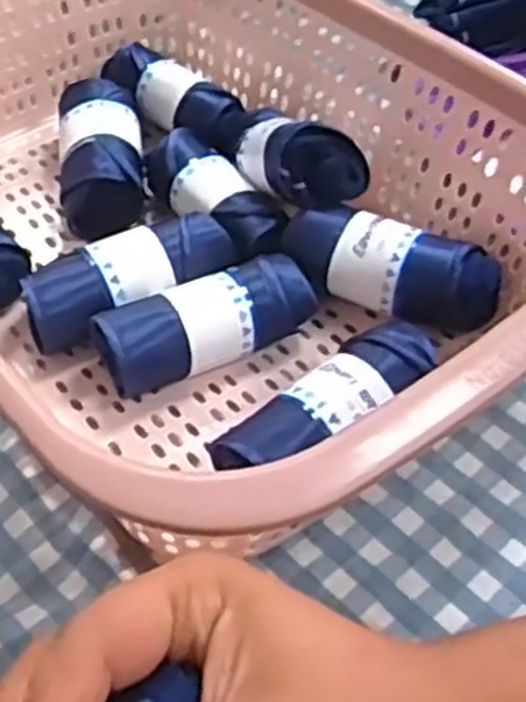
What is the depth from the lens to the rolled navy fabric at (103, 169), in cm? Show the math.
Opposite edges: (87, 78), (101, 239)
Physical size across the view: about 9.0 cm
Size in pixels = sqrt((101 - 87)^2 + (239 - 78)^2) = 162 px
Focal length: about 910 px
Depth = focal length * physical size / size in pixels = 910 * 9.0 / 162 = 50.6 cm
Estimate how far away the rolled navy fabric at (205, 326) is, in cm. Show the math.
Opposite edges: (102, 360), (311, 283)
Physical size across the view: about 10.1 cm
Size in pixels = sqrt((311 - 102)^2 + (360 - 283)^2) = 223 px
Depth = focal length * physical size / size in pixels = 910 * 10.1 / 223 = 41.2 cm
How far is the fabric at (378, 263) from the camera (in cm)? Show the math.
Opposite edges: (281, 235), (498, 303)
Physical size across the view: about 10.7 cm
Size in pixels = sqrt((498 - 281)^2 + (303 - 235)^2) = 227 px
Depth = focal length * physical size / size in pixels = 910 * 10.7 / 227 = 42.9 cm
